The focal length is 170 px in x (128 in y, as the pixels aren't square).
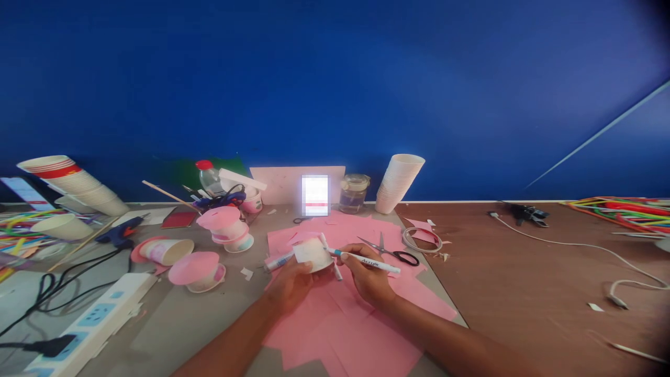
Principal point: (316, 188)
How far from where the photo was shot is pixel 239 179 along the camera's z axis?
433 millimetres

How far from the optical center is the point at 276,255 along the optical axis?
39.1 centimetres

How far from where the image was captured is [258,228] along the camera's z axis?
0.464 meters

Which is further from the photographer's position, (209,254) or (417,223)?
(417,223)

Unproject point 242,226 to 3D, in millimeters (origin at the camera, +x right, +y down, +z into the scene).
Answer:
(-166, 113, 375)

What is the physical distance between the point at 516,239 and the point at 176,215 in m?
0.957

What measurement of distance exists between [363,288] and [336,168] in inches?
13.62

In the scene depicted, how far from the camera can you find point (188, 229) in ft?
1.548

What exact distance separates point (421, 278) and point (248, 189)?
1.558 ft

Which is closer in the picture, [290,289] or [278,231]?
[290,289]

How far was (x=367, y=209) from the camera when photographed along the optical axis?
1.763ft

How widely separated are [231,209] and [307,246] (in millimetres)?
182

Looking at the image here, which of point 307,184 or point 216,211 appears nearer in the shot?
point 216,211

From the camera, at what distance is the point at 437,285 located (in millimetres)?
327

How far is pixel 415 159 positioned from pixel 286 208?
0.402m

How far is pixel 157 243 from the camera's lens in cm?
36.9

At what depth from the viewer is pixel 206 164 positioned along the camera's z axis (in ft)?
1.302

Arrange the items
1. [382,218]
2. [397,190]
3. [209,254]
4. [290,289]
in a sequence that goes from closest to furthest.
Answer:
[290,289]
[209,254]
[397,190]
[382,218]

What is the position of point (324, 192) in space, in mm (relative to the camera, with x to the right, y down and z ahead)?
(23, 15, 477)

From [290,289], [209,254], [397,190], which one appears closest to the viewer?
[290,289]

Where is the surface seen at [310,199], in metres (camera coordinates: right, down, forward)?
(-0.018, 0.042, 0.473)

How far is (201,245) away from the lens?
0.418 meters

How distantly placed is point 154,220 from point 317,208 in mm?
493
